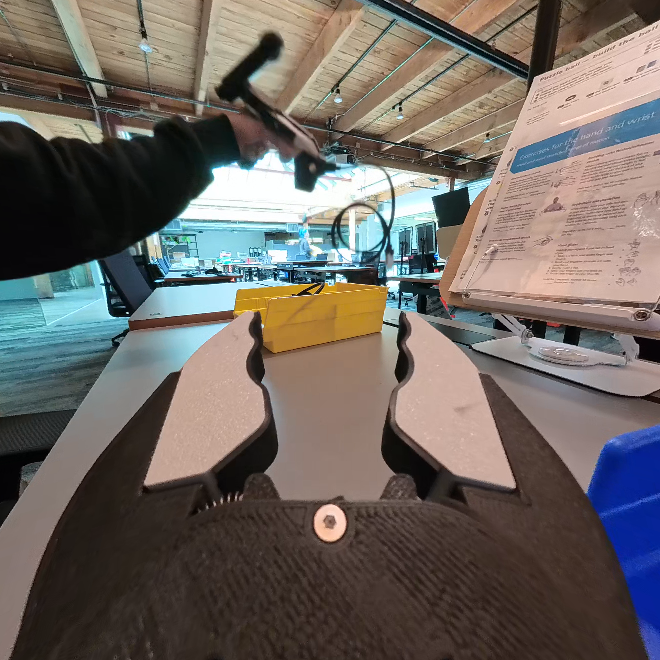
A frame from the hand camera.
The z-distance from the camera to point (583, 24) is 3.1 m.
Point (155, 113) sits 4.1 m from the camera.
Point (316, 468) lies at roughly 0.2 m from the camera.
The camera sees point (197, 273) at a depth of 3.2 m.
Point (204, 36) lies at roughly 3.0 m from the camera.
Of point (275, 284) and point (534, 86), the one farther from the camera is point (275, 284).
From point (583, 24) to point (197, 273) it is 5.2 m.
